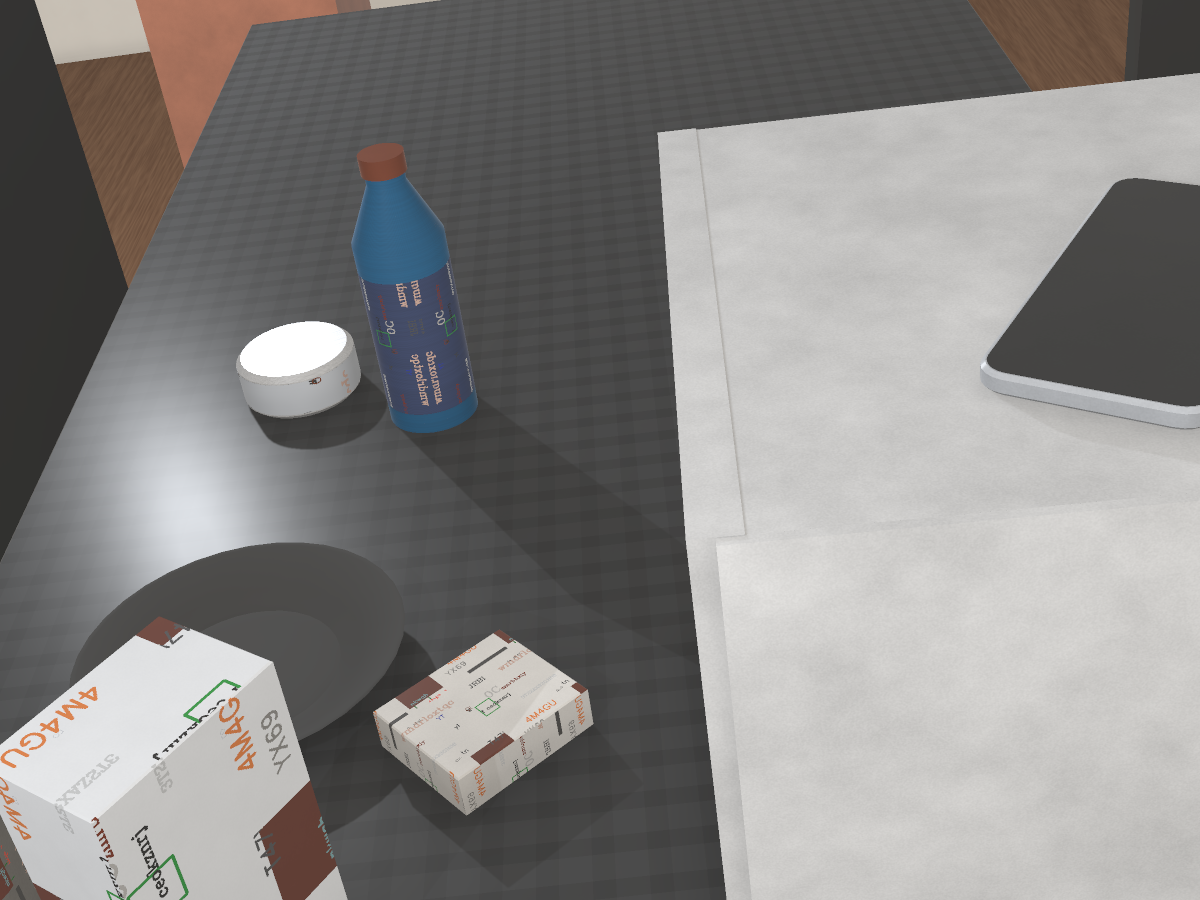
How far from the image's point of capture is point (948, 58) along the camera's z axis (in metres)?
1.53

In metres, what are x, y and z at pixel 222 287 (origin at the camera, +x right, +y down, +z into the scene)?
(-0.313, -0.135, 1.304)

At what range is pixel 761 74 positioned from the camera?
155.3 centimetres

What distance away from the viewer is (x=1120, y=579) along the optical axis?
1.508ft

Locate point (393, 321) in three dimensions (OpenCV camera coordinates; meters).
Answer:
(-0.135, -0.084, 1.031)

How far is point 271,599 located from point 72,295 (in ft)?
3.54

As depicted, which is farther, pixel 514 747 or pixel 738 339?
pixel 514 747

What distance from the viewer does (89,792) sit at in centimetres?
55.6

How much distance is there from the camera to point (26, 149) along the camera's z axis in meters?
1.79

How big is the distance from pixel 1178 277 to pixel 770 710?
0.20m

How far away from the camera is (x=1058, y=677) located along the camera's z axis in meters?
0.48

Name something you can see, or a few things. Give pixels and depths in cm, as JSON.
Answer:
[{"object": "bottle", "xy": [411, 298], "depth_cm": 102.1}]

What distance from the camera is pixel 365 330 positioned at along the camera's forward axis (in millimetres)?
1212

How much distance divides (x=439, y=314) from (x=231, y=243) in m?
0.41

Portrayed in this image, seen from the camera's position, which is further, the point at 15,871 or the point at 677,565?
the point at 677,565

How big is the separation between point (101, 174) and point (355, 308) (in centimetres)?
218.4

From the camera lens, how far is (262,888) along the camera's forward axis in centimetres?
63.0

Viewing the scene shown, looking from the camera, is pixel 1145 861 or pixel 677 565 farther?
pixel 677 565
